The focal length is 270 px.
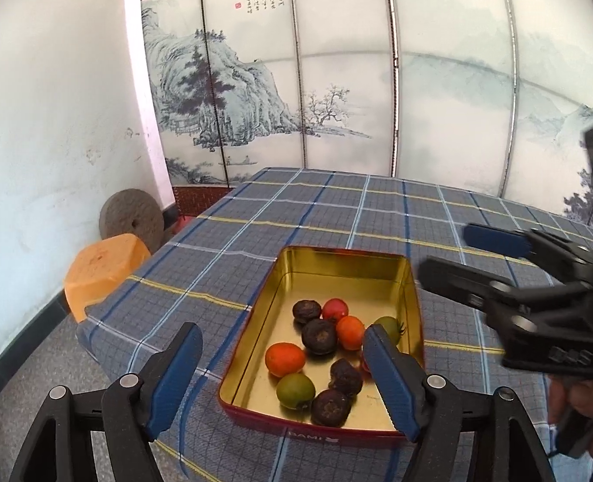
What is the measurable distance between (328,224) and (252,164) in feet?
3.47

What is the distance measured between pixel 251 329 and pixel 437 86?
102.3 cm

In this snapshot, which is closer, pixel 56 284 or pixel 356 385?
pixel 356 385

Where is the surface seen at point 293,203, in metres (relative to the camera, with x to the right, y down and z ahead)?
(-0.007, -0.084, 0.603)

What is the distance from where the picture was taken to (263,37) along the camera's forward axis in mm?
1028

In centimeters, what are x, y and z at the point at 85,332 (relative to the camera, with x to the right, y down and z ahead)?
(-31.8, 13.5, 29.6)

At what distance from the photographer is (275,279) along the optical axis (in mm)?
343

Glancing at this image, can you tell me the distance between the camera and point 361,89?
3.120 feet

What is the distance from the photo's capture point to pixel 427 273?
0.13m

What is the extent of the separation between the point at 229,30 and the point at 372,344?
150.8cm

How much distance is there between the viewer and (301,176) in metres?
0.76

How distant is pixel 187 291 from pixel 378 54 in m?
1.03

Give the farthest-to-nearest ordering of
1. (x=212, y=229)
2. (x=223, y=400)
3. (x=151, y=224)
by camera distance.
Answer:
(x=151, y=224)
(x=212, y=229)
(x=223, y=400)

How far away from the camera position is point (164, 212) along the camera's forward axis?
176.2 centimetres

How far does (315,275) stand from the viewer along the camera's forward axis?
388 millimetres

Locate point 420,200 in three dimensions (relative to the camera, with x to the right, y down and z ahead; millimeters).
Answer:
(303, -100, 601)

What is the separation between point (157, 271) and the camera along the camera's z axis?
1.359 feet

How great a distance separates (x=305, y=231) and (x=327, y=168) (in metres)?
0.84

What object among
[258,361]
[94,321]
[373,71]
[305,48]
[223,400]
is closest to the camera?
[223,400]

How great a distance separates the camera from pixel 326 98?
1076 millimetres

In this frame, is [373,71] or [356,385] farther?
[373,71]

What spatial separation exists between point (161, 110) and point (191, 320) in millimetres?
1600
